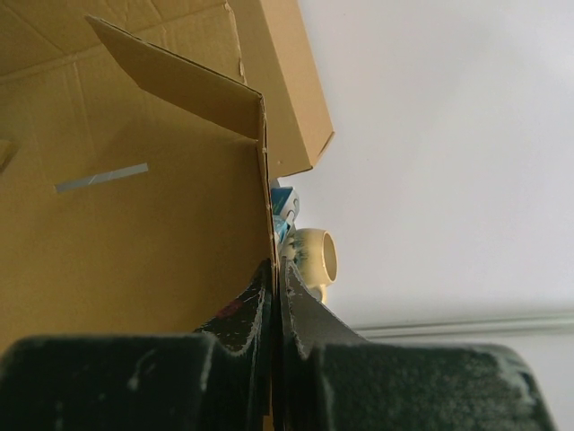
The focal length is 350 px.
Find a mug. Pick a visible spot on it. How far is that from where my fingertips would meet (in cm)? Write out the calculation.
Where the fingertips would meet: pixel (278, 266), depth ≈ 14.9 cm
Mug: pixel (309, 247), depth ≈ 54.3 cm
Ahead = object depth − fingertip depth = 54.3 − 14.9 = 39.4 cm
Right of the fingertips ≈ 3.9 cm
Down from the fingertips ≈ 2.4 cm
Total distance = √(ahead² + right² + down²) = √(39.4² + 3.9² + 2.4²) = 39.7 cm
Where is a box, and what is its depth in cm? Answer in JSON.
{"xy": [148, 250], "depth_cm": 17.1}
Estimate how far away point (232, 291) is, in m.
0.166
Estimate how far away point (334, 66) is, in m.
0.565
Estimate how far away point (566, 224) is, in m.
0.606
